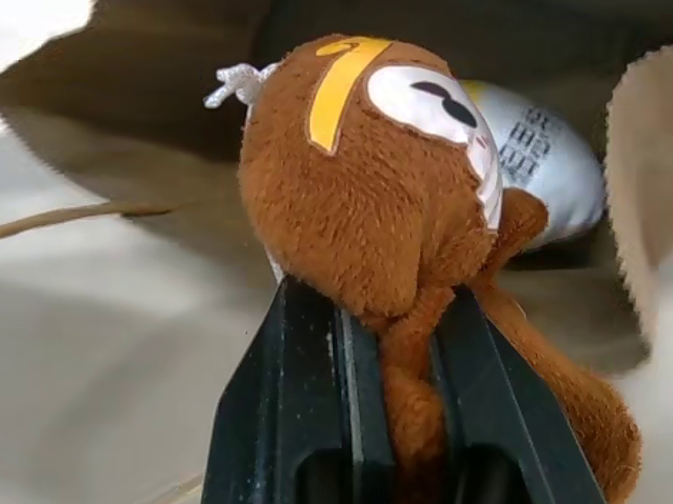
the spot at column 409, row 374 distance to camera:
6.7 cm
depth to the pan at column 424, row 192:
Not in the image
